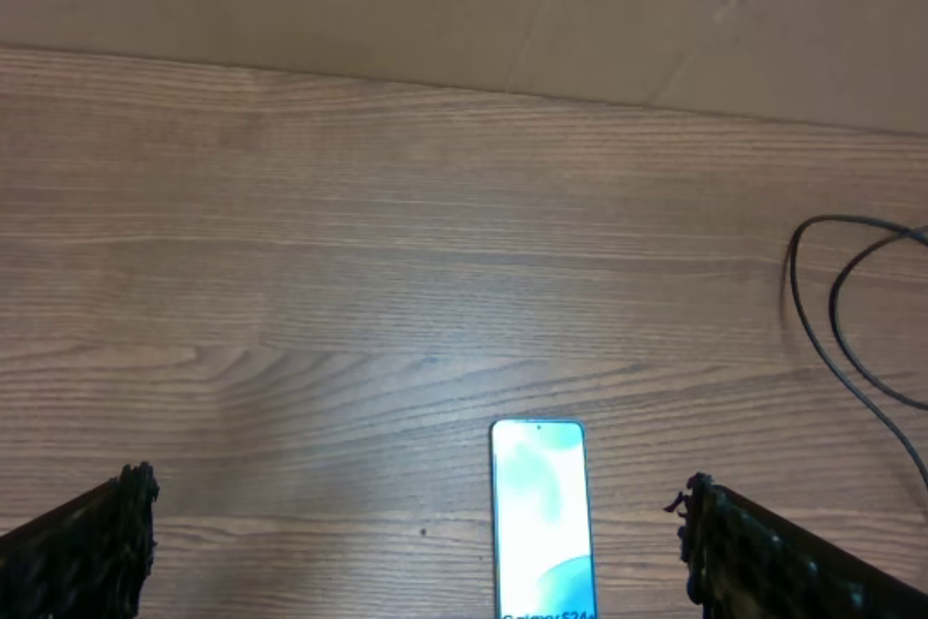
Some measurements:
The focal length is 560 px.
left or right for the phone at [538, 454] right
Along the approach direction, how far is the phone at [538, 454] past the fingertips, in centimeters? roughly 27.2 cm
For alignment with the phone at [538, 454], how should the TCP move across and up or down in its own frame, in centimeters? 8.9 cm to the right; 22.1 cm down
